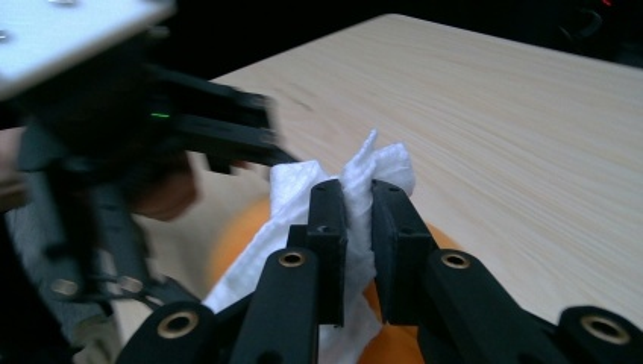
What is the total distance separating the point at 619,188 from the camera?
0.875ft

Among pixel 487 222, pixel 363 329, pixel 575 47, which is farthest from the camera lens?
pixel 575 47

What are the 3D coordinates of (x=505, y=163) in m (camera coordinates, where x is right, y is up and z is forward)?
(0.172, 0.017, 0.305)

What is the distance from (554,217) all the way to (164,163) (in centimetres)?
27.6

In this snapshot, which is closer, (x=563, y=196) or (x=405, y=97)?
(x=563, y=196)

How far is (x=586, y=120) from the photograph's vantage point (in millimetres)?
337

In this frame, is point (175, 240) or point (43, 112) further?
point (175, 240)

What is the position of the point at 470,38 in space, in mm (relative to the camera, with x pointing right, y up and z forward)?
(239, 229, 524)

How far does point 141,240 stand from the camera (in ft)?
0.446

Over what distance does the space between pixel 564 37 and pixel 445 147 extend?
1.508 metres

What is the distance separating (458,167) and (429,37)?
0.338 metres

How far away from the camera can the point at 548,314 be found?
0.661 feet

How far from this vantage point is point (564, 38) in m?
1.389

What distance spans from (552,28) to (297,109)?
4.878 feet

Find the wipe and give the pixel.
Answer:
[296,188]

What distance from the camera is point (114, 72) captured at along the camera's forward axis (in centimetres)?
11.3

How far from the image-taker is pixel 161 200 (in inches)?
7.26

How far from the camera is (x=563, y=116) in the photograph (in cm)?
34.7
